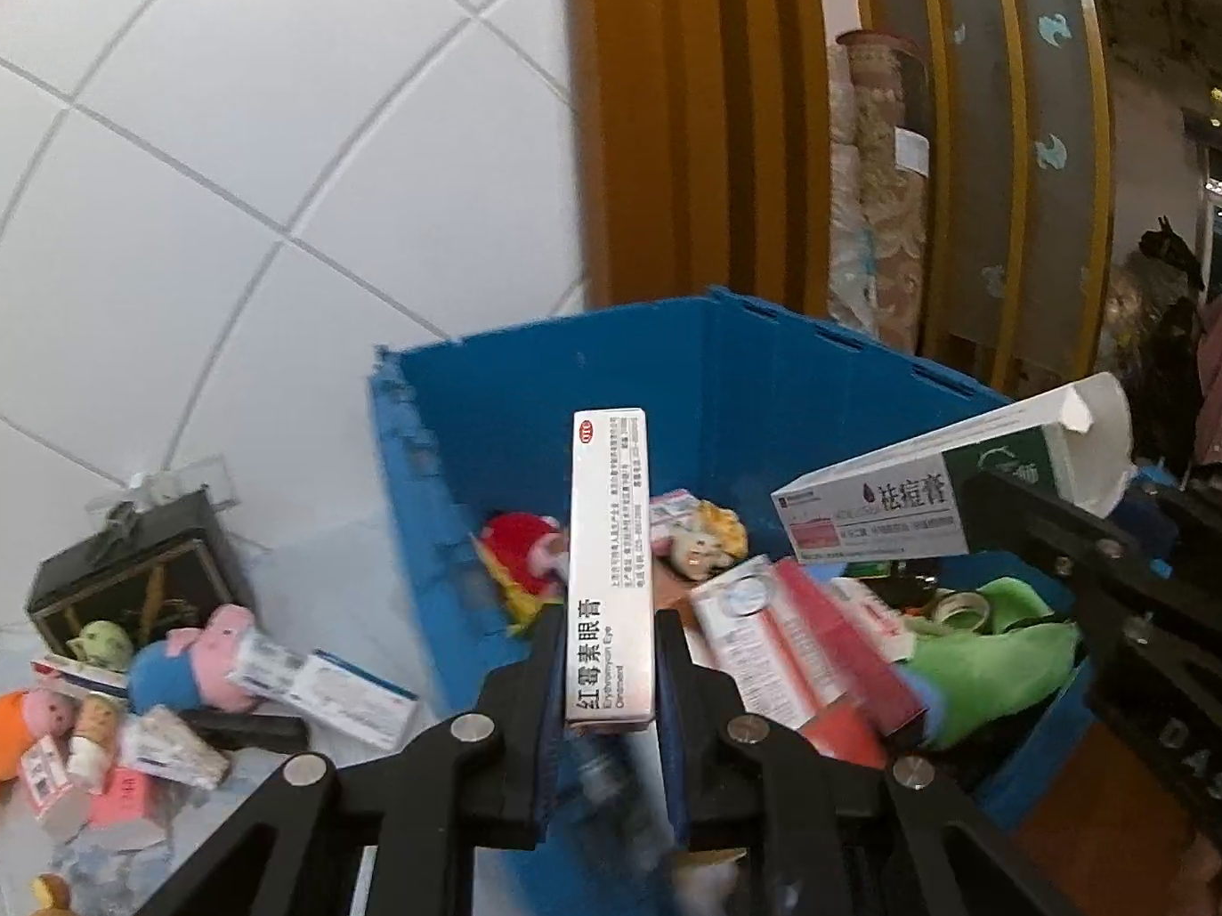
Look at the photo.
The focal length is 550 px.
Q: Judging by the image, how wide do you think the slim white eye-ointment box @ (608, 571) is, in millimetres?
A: 17
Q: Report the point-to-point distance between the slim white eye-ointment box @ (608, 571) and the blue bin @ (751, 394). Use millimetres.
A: 527
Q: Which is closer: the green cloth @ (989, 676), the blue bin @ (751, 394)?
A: green cloth
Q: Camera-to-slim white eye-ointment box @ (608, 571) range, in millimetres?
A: 108
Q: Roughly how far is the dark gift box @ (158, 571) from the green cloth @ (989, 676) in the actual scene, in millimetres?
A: 731
